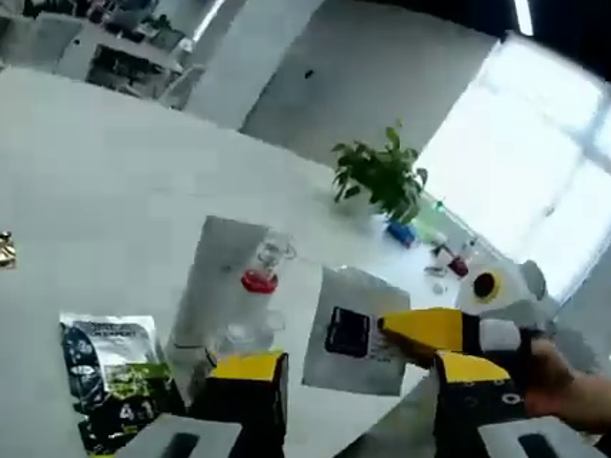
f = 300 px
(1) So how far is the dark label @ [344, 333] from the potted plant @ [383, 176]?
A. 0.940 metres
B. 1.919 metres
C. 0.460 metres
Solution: A. 0.940 metres
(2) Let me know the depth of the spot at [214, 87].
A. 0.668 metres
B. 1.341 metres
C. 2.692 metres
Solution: C. 2.692 metres
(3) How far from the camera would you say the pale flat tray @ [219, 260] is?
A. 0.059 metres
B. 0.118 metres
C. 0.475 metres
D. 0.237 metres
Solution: D. 0.237 metres
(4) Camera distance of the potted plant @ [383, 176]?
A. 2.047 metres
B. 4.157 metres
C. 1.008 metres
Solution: C. 1.008 metres
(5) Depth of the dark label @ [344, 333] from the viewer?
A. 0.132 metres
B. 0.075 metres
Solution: A. 0.132 metres
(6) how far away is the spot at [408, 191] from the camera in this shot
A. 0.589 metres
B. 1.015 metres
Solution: B. 1.015 metres
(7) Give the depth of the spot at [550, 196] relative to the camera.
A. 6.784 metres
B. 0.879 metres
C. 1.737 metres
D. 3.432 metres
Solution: C. 1.737 metres
